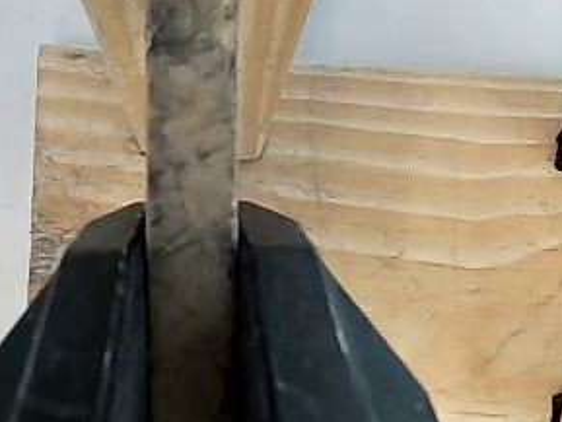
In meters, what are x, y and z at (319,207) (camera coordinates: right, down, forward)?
(0.010, -0.001, 0.164)

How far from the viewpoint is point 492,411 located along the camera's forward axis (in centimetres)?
18.0

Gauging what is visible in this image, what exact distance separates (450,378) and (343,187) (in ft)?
0.20

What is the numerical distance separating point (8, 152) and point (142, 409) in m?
0.12

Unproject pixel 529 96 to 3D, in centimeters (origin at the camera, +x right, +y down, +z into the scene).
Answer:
(7.2, -3.4, 18.8)

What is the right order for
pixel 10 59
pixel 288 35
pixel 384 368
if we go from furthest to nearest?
1. pixel 10 59
2. pixel 288 35
3. pixel 384 368

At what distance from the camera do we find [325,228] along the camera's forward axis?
0.539 feet

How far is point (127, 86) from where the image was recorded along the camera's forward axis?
4.64 inches

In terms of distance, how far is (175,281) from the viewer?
73mm

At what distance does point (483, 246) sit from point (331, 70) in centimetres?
6.4

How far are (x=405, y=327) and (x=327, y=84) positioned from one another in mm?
71

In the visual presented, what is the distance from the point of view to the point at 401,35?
0.600 ft

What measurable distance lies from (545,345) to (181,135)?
5.76 inches

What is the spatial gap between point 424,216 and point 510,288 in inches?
1.27

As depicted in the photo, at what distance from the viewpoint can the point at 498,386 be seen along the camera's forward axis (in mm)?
181

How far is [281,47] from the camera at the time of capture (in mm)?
120

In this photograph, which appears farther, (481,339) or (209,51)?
(481,339)

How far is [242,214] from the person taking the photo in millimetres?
86

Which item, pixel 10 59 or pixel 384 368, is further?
pixel 10 59

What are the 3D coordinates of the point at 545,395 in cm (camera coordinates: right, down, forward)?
(7.3, 5.2, 18.3)

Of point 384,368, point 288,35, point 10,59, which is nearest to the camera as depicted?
point 384,368

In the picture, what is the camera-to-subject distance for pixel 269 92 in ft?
0.43

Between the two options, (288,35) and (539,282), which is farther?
(539,282)
